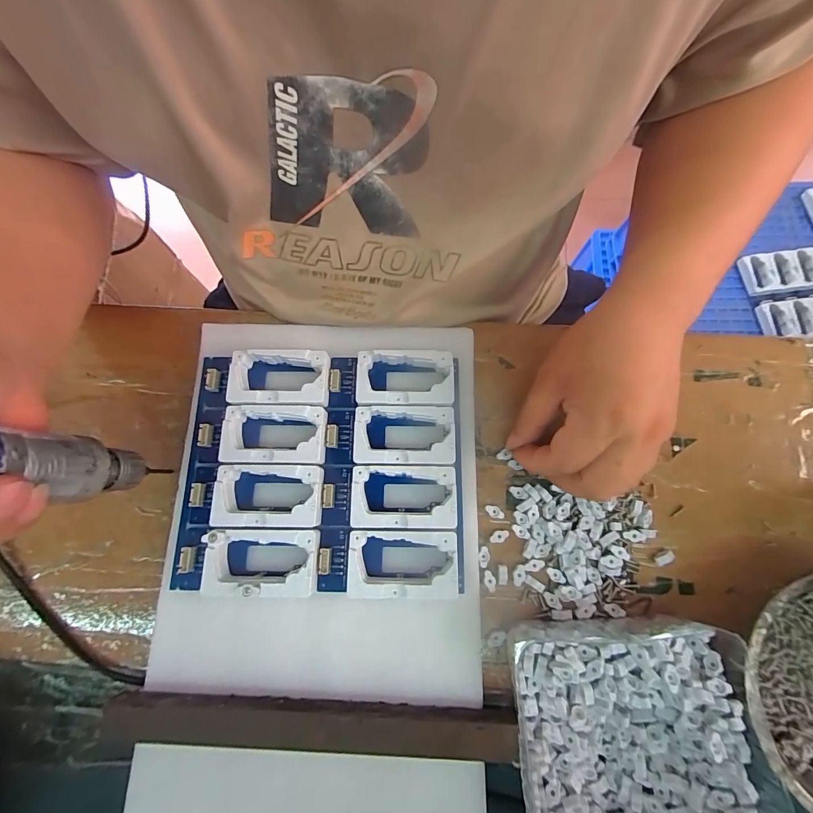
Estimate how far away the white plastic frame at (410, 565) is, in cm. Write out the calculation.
Edge pixels: (347, 565), (457, 565)
True span: about 7.1 cm
Span in the image = 457 - 347 = 110 px
Focal length: about 380 px
Distance = focal length * true span / span in the image = 380 * 7.1 / 110 = 24.5 cm
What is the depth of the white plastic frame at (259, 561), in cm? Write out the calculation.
Edge pixels: (204, 561), (316, 566)
True span: about 7.0 cm
Span in the image = sqrt((316 - 204)^2 + (566 - 561)^2) = 112 px
Distance = focal length * true span / span in the image = 380 * 7.0 / 112 = 23.8 cm
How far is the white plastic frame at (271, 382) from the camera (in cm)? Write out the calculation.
Edge pixels: (228, 376), (328, 378)
True span: about 7.3 cm
Span in the image = sqrt((328 - 228)^2 + (378 - 376)^2) = 100 px
Distance = focal length * true span / span in the image = 380 * 7.3 / 100 = 27.7 cm
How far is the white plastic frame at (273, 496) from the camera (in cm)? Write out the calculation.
Edge pixels: (212, 495), (321, 497)
True span: about 7.2 cm
Span in the image = sqrt((321 - 212)^2 + (497 - 495)^2) = 109 px
Distance = focal length * true span / span in the image = 380 * 7.2 / 109 = 25.1 cm
